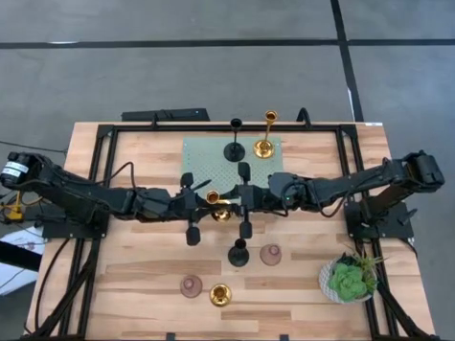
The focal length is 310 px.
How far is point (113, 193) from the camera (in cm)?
74.2
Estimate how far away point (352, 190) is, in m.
0.697
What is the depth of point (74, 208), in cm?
86.8
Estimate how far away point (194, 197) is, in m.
0.779
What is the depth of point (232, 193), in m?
0.767
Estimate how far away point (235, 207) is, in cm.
74.9
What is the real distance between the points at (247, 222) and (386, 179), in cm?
32.1
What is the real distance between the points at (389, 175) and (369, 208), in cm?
25.8
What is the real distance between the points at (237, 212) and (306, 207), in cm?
16.3
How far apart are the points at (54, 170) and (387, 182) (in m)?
0.748
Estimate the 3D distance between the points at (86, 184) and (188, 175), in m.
0.243
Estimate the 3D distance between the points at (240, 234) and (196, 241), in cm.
10.6
